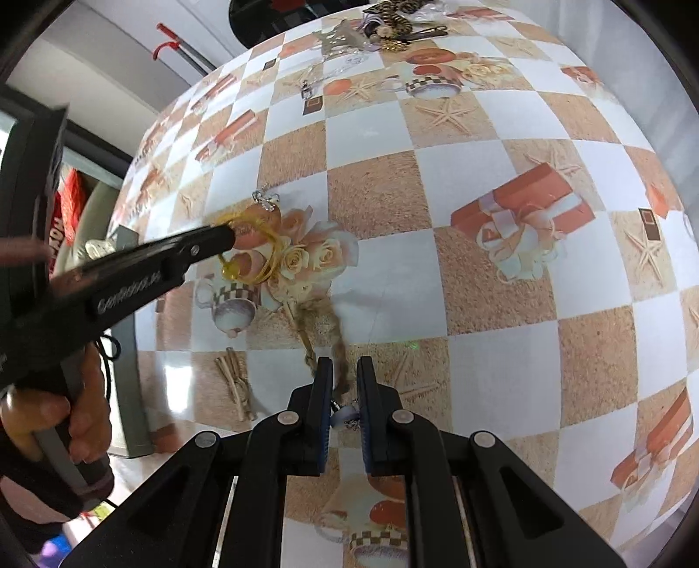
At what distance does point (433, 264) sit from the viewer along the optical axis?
147 millimetres

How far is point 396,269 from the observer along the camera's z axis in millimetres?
154

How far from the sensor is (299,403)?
88 millimetres

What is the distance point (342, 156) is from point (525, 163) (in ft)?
0.44

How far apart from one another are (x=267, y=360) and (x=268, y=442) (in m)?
0.11

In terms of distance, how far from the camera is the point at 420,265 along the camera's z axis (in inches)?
5.87

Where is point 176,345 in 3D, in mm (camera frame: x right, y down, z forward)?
(-153, 43, 212)

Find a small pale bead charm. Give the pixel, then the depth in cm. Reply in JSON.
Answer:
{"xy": [341, 417], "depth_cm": 14.6}

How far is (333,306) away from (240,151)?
0.20 m

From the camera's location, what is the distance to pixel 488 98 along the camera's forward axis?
151mm

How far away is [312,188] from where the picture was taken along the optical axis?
18.8 centimetres

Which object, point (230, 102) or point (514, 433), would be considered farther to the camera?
point (230, 102)

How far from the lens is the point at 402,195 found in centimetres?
16.1

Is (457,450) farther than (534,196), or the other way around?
(534,196)

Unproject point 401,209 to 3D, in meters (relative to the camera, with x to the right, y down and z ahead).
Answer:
(0.037, -0.056, 0.160)

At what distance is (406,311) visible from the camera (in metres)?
0.15

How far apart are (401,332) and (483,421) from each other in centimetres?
7.0
